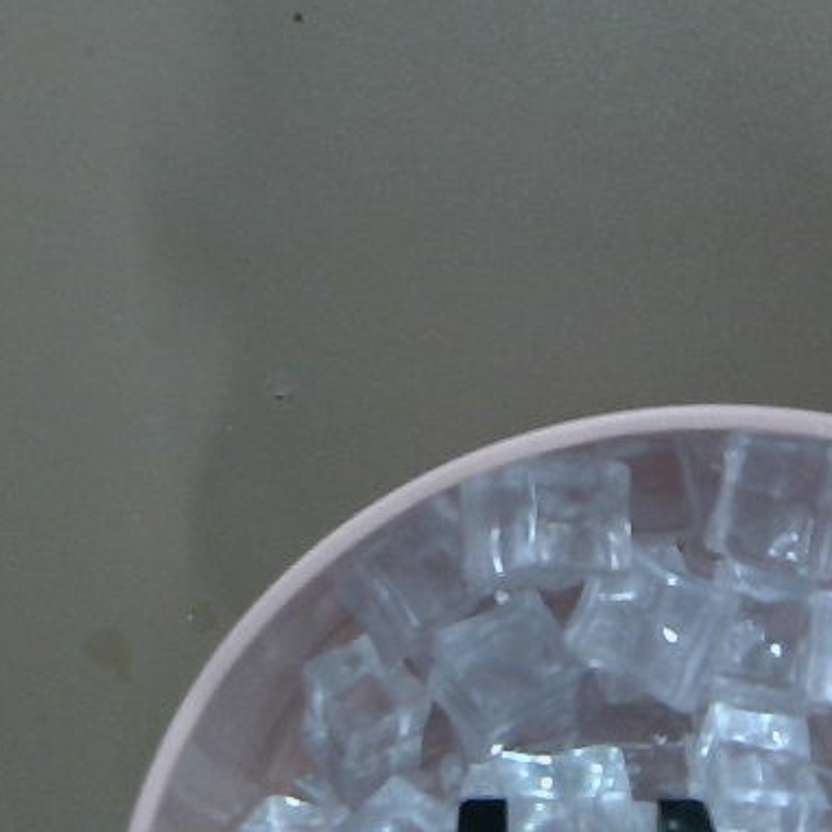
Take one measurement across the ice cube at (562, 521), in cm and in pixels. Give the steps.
Actual size ≈ 2.9 cm
Endpoints: (461, 528), (626, 518)
Apparent size = √((626 − 461)² + (528 − 518)²) = 165 px
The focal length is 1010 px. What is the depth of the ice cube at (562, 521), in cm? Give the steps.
Distance from the camera = focal length × actual size / apparent size = 1010 × 2.9 / 165 = 17.8 cm
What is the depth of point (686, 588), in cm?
18.4
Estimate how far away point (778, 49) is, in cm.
24.8
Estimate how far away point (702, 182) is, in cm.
25.1
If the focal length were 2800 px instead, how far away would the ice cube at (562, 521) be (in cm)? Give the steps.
Distance from the camera = focal length × actual size / apparent size = 2800 × 2.9 / 165 = 49.2 cm
